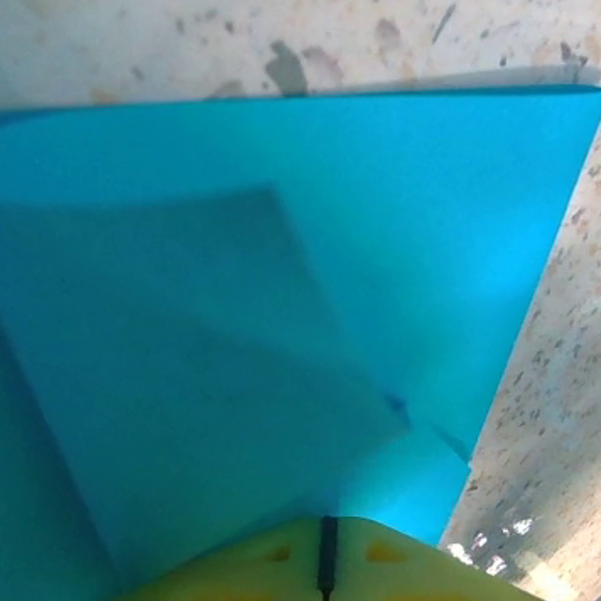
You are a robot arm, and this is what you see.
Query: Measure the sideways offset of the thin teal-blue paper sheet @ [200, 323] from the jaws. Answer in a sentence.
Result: The side-to-side move that centers the gripper on the thin teal-blue paper sheet @ [200, 323] is 1.1 cm to the left.
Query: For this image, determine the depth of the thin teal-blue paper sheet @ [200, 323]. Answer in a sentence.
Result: Relative to the camera, the thin teal-blue paper sheet @ [200, 323] sits at a depth of 5.8 cm.
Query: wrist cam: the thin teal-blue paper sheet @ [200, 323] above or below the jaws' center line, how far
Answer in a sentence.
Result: The TCP, moving up or down in the tool frame to center on the thin teal-blue paper sheet @ [200, 323], needs to go 4.5 cm up.
